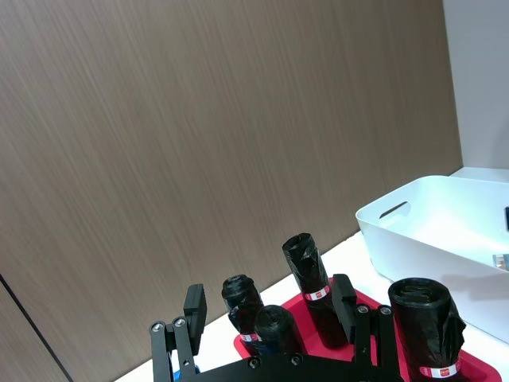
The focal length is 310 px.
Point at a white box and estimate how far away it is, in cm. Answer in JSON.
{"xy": [444, 232], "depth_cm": 59.6}
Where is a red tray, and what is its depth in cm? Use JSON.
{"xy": [475, 370], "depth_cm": 28.9}
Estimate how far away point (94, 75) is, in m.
0.452
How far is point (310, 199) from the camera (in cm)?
64.6
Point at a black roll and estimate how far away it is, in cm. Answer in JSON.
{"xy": [430, 324], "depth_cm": 25.4}
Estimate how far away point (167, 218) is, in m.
0.523
